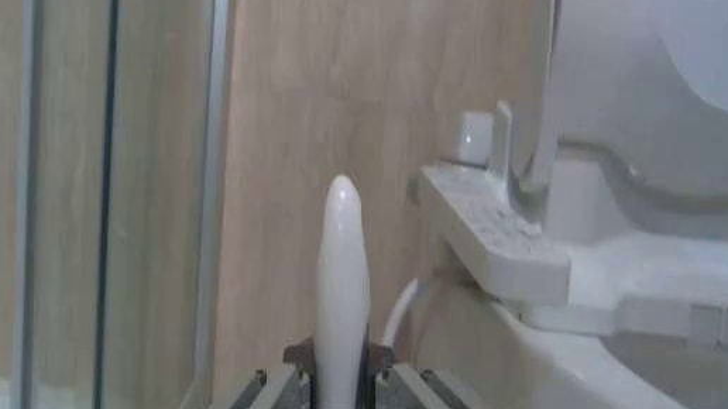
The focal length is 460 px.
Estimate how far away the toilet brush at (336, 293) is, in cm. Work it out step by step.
True span ≈ 2.1 cm
Edge pixels: (317, 293), (369, 294)
Span in the image = √((369 - 317)² + (294 - 293)²) = 52 px
Depth = focal length · true span / span in the image = 460 · 2.1 / 52 = 18.6 cm
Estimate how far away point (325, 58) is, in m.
0.82
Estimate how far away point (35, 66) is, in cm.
36.5
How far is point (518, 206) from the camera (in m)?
0.53
